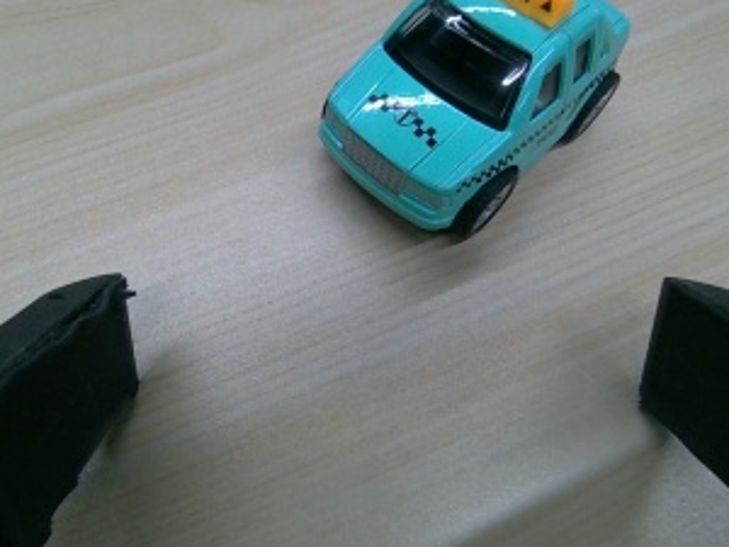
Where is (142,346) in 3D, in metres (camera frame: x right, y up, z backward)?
(-0.045, -0.015, -0.104)

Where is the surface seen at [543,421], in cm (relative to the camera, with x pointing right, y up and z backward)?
(3.4, -2.8, -10.2)

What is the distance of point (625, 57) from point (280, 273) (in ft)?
0.361

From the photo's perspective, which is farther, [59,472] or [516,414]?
[516,414]

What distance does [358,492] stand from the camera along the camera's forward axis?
95mm

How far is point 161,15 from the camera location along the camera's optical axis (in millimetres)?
141

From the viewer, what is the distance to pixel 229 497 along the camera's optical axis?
0.093 metres

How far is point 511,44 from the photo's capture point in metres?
0.104

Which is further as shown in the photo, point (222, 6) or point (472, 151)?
point (222, 6)

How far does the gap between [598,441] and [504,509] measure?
23 mm

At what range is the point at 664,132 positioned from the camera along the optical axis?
13.3 centimetres

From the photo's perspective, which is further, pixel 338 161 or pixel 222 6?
pixel 222 6

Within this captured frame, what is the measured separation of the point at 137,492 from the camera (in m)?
0.092

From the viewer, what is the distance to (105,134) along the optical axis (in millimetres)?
123

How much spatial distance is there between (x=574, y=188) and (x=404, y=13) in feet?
0.181

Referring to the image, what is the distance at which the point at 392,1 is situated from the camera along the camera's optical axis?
147mm

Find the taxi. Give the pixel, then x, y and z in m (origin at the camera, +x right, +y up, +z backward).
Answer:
[470, 93], at (0.021, 0.036, -0.105)

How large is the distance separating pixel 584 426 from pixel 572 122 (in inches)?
2.71
